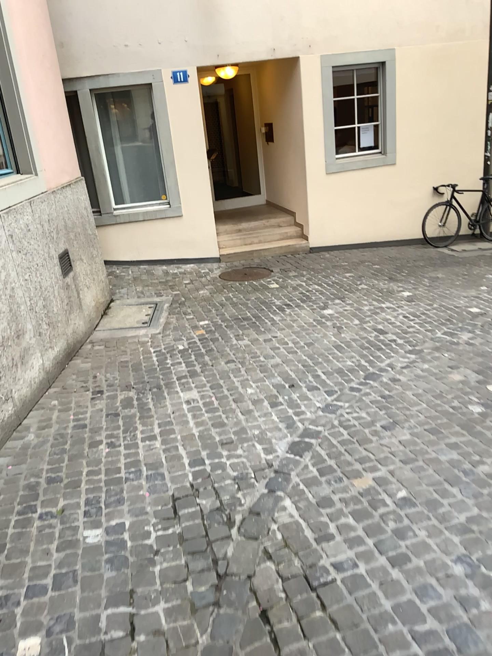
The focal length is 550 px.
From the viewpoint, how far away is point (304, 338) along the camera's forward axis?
4.65 meters

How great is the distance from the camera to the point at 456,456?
2.75 m

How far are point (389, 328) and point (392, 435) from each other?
1.95 metres

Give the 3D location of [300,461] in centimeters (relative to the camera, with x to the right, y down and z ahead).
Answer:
(29, 73, 286)

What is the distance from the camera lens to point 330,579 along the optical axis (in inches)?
79.9

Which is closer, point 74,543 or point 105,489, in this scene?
point 74,543

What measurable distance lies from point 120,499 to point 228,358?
5.91ft

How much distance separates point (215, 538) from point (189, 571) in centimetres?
21

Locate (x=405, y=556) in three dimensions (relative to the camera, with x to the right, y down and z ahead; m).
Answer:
(0.61, 0.90, 2.10)

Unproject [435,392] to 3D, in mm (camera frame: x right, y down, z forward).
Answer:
(1238, 462, 3541)

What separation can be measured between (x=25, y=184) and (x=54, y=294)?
0.93 meters

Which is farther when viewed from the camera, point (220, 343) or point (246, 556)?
point (220, 343)

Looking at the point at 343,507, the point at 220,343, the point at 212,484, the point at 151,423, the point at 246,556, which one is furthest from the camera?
the point at 220,343

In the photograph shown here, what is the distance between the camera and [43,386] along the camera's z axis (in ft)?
13.1

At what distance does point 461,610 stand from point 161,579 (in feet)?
3.60

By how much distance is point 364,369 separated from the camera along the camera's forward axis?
3.99m

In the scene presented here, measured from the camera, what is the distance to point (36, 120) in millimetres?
4887

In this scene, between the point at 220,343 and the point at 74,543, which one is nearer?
the point at 74,543

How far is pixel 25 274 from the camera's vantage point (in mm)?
3969

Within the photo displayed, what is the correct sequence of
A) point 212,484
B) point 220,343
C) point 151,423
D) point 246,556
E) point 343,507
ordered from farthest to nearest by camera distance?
1. point 220,343
2. point 151,423
3. point 212,484
4. point 343,507
5. point 246,556

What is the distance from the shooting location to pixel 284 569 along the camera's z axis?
2115 mm

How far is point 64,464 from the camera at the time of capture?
9.82 feet

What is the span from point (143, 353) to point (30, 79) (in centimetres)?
265
